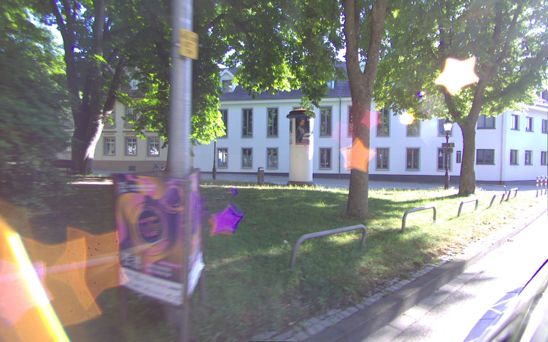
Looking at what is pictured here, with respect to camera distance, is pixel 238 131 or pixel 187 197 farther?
pixel 238 131

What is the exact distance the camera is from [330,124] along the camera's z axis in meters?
25.9

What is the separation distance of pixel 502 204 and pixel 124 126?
102 ft

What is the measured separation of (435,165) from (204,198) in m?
23.1

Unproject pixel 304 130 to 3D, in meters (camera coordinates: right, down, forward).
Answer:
(1.90, -1.97, 15.57)

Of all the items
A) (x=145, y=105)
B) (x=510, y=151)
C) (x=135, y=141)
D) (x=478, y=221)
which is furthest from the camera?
(x=135, y=141)

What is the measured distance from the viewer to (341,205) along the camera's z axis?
790 cm

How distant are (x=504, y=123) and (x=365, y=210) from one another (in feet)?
78.8

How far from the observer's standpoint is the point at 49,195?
6356 mm

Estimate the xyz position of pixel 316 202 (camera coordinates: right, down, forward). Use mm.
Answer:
(1305, 947, 7983)

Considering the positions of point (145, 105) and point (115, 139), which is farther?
point (115, 139)

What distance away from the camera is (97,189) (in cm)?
743

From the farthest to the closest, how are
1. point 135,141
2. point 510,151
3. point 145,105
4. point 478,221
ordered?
point 135,141
point 510,151
point 145,105
point 478,221

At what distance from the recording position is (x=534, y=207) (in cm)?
971

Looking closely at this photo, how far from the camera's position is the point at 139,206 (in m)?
5.86

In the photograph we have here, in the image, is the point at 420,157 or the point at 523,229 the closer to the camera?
the point at 523,229

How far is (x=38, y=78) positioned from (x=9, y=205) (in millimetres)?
1662

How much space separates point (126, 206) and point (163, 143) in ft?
29.5

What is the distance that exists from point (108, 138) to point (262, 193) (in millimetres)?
27718

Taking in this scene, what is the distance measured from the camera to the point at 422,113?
1644 cm

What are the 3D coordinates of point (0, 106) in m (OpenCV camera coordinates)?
(-2.81, -0.61, 2.95)

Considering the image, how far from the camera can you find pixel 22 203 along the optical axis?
11.1ft

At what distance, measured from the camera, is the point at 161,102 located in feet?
44.9
